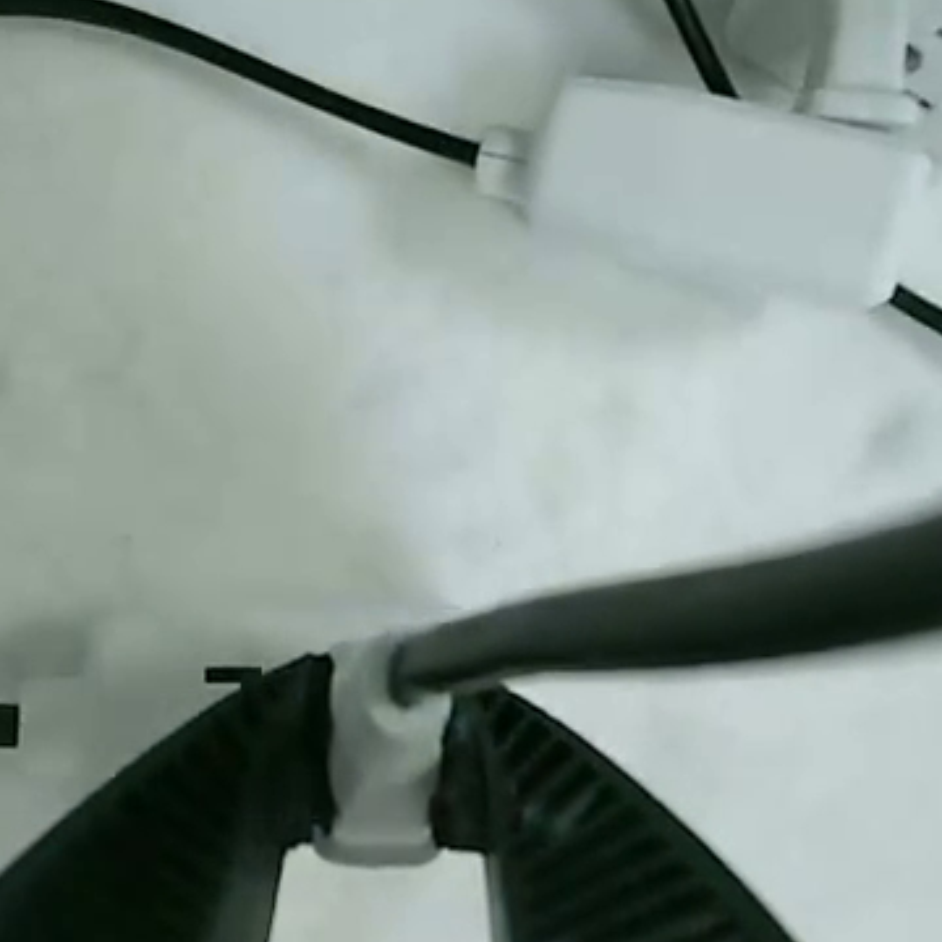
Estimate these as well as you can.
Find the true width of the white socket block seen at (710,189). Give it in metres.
0.023
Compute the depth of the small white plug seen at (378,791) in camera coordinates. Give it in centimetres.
12.4
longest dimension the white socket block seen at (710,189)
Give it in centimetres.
4.7
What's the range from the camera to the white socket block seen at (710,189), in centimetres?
14.9
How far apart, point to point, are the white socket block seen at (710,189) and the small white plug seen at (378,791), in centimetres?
8.5
